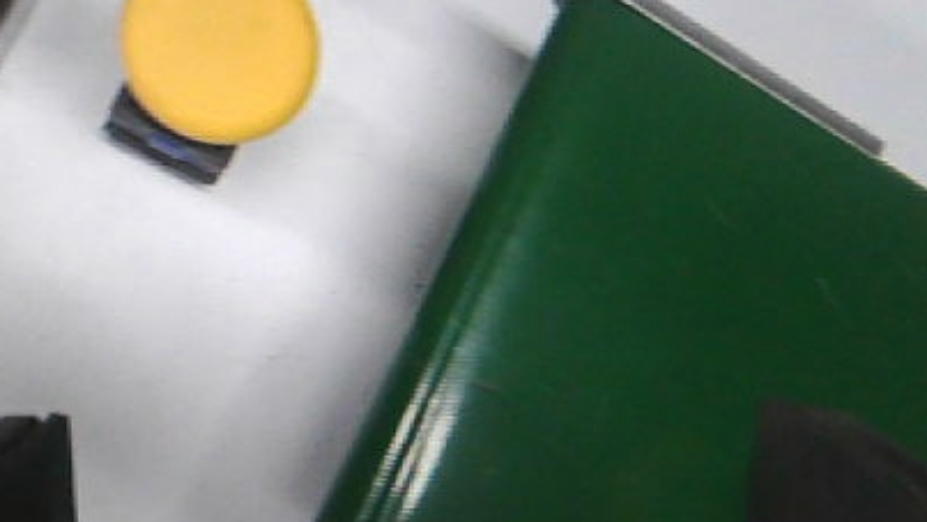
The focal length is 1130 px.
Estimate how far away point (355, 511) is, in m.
0.22
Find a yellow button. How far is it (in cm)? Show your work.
Pixel: (217, 33)
Edge pixels: (123, 44), (316, 44)
Size in the image = 316 - 123 = 193 px
Physical size ≈ 3.6 cm
Distance from the camera = focal length * physical size / size in the image = 1130 * 3.6 / 193 = 21.1 cm
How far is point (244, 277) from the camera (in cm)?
28.5
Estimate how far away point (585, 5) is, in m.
0.24
